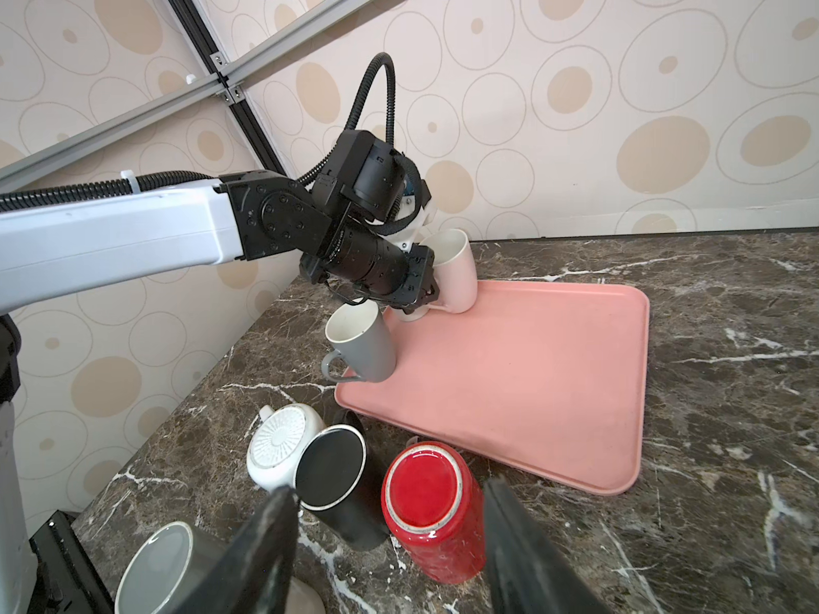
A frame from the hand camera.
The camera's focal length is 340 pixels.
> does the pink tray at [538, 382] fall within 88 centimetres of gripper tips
yep
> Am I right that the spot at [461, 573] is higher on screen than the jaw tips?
Nope.
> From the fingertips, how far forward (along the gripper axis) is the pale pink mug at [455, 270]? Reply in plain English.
Projected onto the approach axis, the distance from the fingertips to the pale pink mug at [455, 270] comes to 37.7 centimetres.
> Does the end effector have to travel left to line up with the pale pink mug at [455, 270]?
nope
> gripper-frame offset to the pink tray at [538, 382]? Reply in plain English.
In the end effector's own frame, reaching the pink tray at [538, 382] takes a move of 17.8 centimetres right, 17.7 centimetres down and 27.2 centimetres forward.
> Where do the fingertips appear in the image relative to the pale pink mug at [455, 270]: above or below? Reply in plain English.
The fingertips appear below the pale pink mug at [455, 270] in the image.
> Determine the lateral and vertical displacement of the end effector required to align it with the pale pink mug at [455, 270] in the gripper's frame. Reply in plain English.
The in-plane displacement from the gripper axis to the pale pink mug at [455, 270] amounts to 8.8 centimetres right and 8.3 centimetres down.
